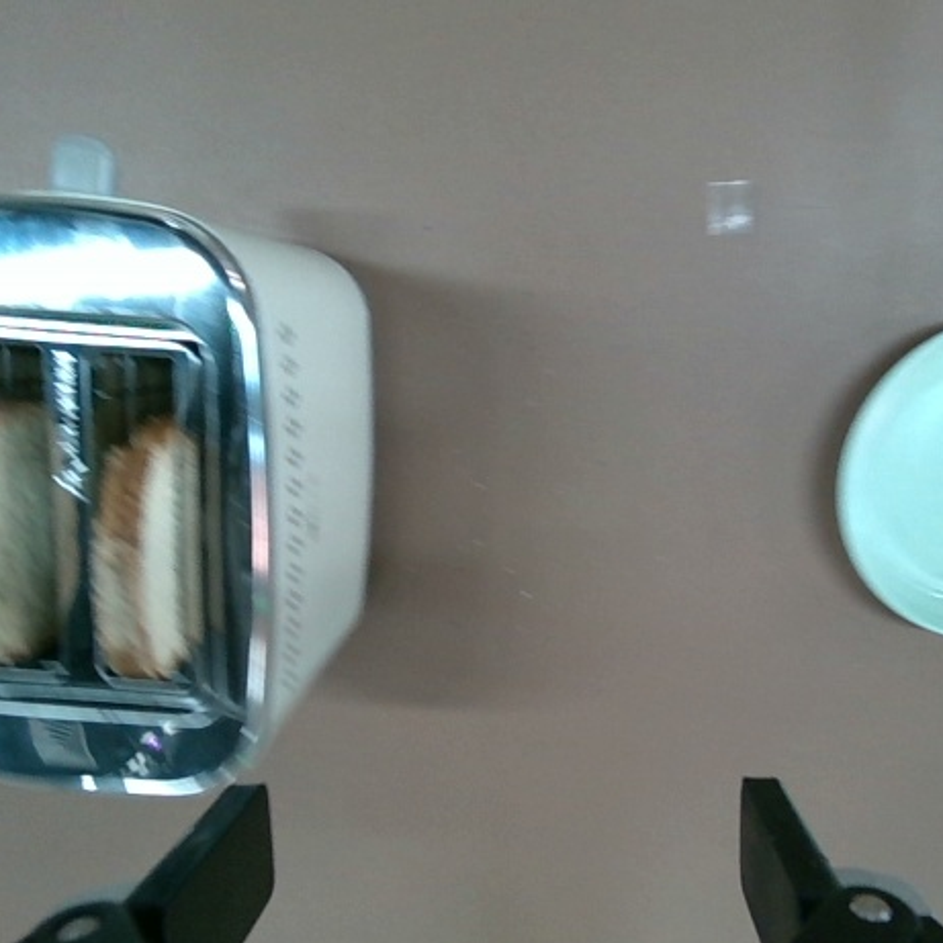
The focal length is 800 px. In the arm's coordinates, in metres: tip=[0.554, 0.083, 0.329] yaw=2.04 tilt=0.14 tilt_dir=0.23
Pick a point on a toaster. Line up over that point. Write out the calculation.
Toaster: at (101, 307)
Spot straight below the gripper: (562, 477)
Error right in the image ≈ -0.166 m
Error up in the image ≈ 0.104 m
Image right, in the arm's axes = (cos(yaw), sin(yaw)) = (cos(2.04), sin(2.04)) = (-0.452, 0.892)
Image up, in the arm's axes = (-sin(yaw), cos(yaw)) = (-0.892, -0.452)
Move = error right × image right + error up × image up = -0.166 × (-0.452, 0.892) + 0.104 × (-0.892, -0.452) = (-0.018, -0.195) m
New position = tip + move = (0.554, 0.083) + (-0.018, -0.195) = (0.536, -0.112) m
Distance to move = √((-0.018)² + (-0.195)²) = 0.196 m
Lined up to begin with (within 0.02 m)? 0.196 ≥ 0.02, so no
